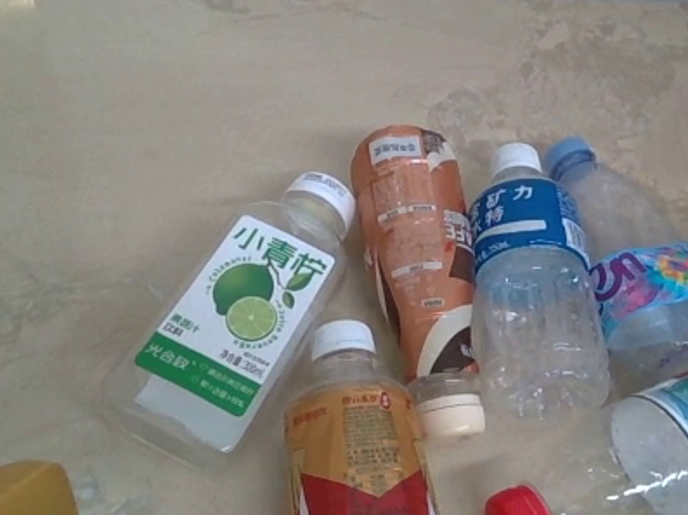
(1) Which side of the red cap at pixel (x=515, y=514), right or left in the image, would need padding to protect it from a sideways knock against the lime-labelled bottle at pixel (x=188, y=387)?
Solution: left
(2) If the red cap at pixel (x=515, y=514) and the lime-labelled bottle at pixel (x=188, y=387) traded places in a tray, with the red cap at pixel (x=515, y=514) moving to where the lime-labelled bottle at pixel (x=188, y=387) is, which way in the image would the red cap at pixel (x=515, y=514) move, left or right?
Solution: left
